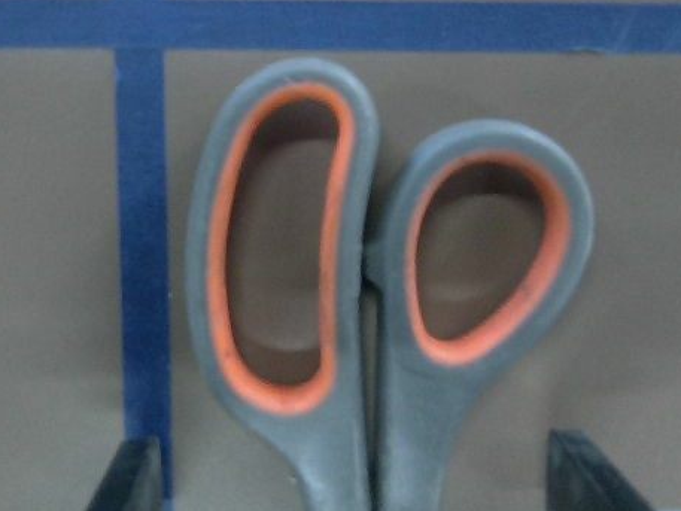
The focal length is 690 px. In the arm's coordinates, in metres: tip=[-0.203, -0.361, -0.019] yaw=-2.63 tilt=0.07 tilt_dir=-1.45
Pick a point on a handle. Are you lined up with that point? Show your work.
Handle: at (432, 377)
Going straight down, the gripper lands at: (349, 456)
Error right in the picture ~ 0.014 m
Error up in the picture ~ 0.025 m
Picture right, in the arm's axes = (cos(yaw), sin(yaw)) = (cos(-2.63), sin(-2.63)) = (-0.872, -0.490)
Picture up, in the arm's axes = (-sin(yaw), cos(yaw)) = (0.490, -0.872)
Move = error right * picture right + error up * picture up = 0.014 * (-0.872, -0.490) + 0.025 * (0.490, -0.872) = (0.000, -0.029) m
Goal = tip + move = (-0.203, -0.361) + (0.000, -0.029) = (-0.203, -0.390) m
Length of the move = sqrt(0.000**2 + (-0.029)**2) = 0.029 m
Lined up (within 0.02 m)? 0.029 >= 0.02, so no
